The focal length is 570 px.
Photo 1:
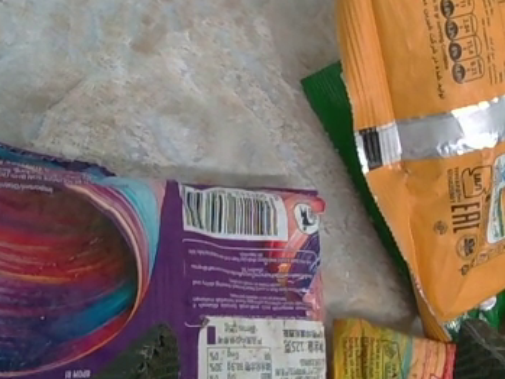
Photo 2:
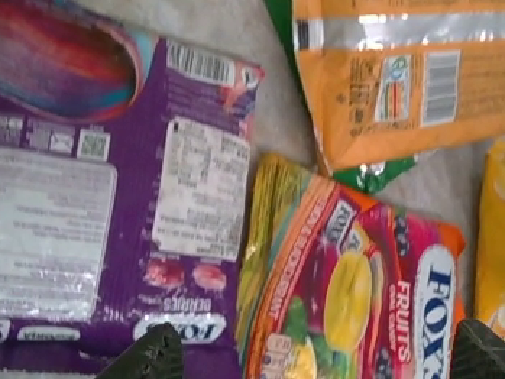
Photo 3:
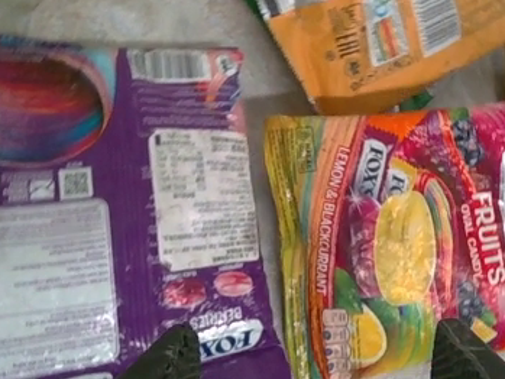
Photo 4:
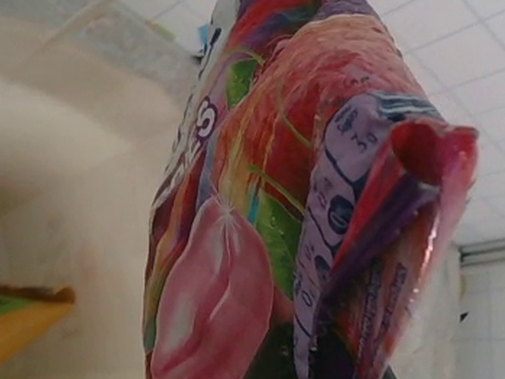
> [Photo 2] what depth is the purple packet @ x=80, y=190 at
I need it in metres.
0.234 metres
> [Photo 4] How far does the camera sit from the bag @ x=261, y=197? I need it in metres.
0.108 metres
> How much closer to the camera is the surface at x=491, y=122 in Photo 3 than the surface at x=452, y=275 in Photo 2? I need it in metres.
0.082 metres
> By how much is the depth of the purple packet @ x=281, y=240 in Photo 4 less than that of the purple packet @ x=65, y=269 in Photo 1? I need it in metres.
0.046 metres
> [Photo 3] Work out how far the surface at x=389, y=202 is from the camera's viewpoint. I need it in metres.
0.258 metres
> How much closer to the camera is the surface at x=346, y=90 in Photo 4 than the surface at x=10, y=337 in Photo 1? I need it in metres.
0.052 metres
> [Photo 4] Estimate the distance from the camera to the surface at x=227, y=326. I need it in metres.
0.116 metres
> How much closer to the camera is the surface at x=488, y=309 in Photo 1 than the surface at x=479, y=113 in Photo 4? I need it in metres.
0.434 metres
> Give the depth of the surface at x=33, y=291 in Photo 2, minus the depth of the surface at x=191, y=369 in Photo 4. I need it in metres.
0.100 metres
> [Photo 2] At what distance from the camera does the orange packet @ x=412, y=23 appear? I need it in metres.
0.304 metres
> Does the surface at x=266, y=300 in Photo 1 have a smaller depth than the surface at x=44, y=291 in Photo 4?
yes
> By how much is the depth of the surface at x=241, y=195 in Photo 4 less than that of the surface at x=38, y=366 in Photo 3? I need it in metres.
0.100 metres
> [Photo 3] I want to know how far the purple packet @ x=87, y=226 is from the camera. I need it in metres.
0.227 metres
